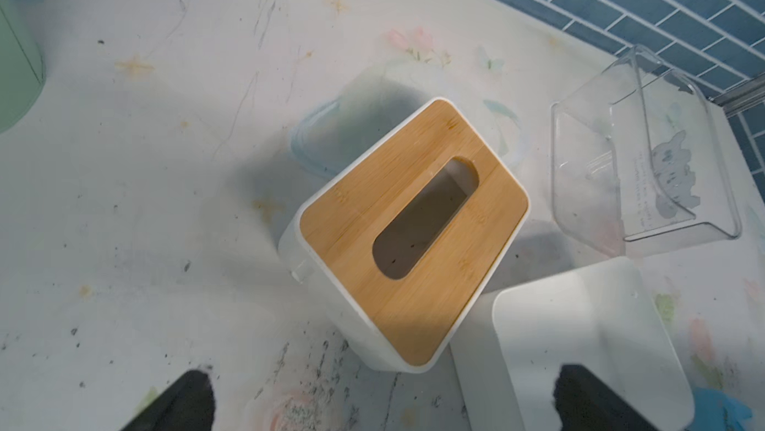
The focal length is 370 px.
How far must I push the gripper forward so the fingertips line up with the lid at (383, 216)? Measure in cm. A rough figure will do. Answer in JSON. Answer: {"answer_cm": 14}
